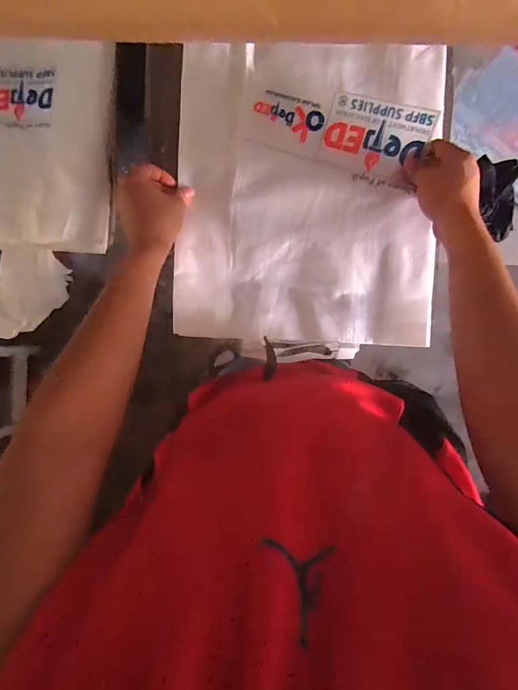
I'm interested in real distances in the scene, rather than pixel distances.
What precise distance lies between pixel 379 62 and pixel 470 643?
0.60 meters

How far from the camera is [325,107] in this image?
49.7 centimetres

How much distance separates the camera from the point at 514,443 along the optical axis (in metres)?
0.32

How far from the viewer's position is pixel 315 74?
498 millimetres

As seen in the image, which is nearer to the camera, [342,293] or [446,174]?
[446,174]

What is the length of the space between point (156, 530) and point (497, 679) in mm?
180

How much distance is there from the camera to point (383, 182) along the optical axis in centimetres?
49.7

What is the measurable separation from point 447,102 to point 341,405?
431 millimetres

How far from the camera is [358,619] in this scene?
7.07 inches

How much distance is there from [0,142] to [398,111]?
57.2 centimetres

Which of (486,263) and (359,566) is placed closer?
(359,566)

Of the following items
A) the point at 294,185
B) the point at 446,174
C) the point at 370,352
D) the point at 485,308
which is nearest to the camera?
the point at 485,308

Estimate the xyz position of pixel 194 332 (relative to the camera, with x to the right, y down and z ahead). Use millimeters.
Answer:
(-88, -17, 525)

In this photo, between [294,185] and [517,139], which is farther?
[517,139]

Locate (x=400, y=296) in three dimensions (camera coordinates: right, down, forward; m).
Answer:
(0.190, -0.065, 0.514)

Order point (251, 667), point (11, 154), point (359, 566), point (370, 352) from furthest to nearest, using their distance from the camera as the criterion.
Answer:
point (370, 352)
point (11, 154)
point (359, 566)
point (251, 667)

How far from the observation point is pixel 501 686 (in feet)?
0.49

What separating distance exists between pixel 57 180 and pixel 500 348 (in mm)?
602

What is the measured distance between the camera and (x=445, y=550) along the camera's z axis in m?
0.20

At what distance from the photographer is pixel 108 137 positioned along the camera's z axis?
62.1 centimetres

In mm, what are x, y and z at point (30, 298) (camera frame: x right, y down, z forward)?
(-364, -74, 608)

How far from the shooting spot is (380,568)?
0.665 feet

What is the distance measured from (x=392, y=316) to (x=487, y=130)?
36.9 cm
